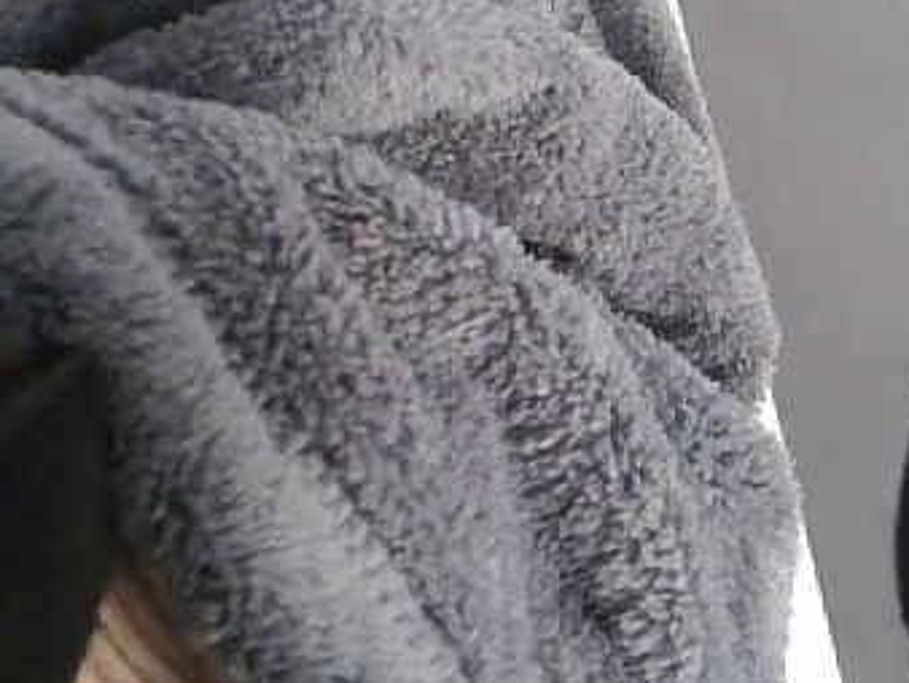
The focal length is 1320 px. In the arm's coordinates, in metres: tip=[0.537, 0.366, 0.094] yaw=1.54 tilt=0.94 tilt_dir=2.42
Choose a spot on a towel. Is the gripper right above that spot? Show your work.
Towel: at (246, 49)
Where the gripper would land: (388, 527)
Offset right in the picture ≈ 0.017 m, after correcting for the viewing angle (in raw pixels, the point is left of the landing spot)
Offset up in the picture ≈ 0.074 m
Picture right, in the arm's axes = (cos(yaw), sin(yaw)) = (cos(1.54), sin(1.54)) = (0.031, 1.000)
Picture up, in the arm's axes = (-sin(yaw), cos(yaw)) = (-1.000, 0.031)
Move = offset right × picture right + offset up × picture up = 0.017 × (0.031, 1.000) + 0.074 × (-1.000, 0.031) = (-0.073, 0.019) m
Target = tip + move = (0.537, 0.366) + (-0.073, 0.019) = (0.464, 0.385) m
Length of the move = √((-0.073)² + 0.019²) = 0.075 m
Lined up (within 0.02 m)? 0.075 ≥ 0.02, so no
